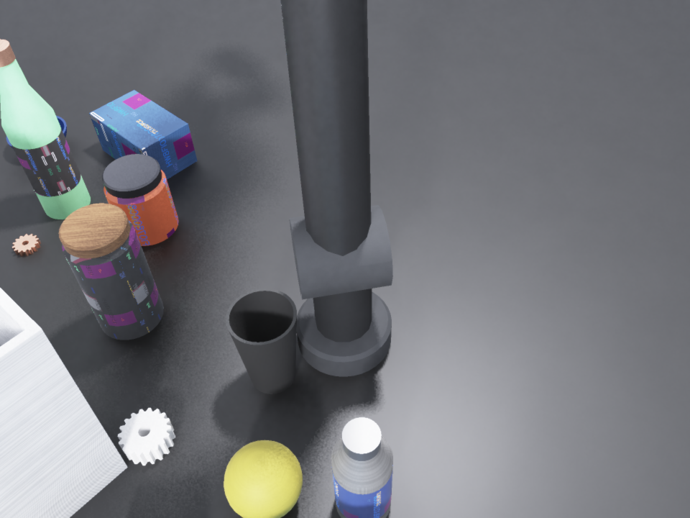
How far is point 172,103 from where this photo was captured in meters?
1.032

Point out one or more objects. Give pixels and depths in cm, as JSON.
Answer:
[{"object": "gear", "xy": [146, 436], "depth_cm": 62.3}]

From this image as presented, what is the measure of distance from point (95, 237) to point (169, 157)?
28.9cm

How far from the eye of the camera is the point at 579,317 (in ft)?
2.382

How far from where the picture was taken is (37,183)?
816 millimetres

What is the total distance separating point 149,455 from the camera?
61.2cm

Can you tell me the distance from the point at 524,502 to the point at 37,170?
2.173ft

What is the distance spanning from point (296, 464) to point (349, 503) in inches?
2.29

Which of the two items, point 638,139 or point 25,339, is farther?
point 638,139

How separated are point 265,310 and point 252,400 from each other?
3.76 inches

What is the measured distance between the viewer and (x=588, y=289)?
752mm

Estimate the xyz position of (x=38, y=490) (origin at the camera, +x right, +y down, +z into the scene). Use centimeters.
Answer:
(-25.4, 19.1, 54.2)

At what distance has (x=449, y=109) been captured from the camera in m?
0.998

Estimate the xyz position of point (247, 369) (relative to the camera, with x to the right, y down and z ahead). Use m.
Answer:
(-0.096, 0.109, 0.648)

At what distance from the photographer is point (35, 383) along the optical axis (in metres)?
0.482

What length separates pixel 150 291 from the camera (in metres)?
0.700

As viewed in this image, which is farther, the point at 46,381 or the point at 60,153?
the point at 60,153

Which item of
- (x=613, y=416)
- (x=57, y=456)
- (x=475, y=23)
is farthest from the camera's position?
(x=475, y=23)
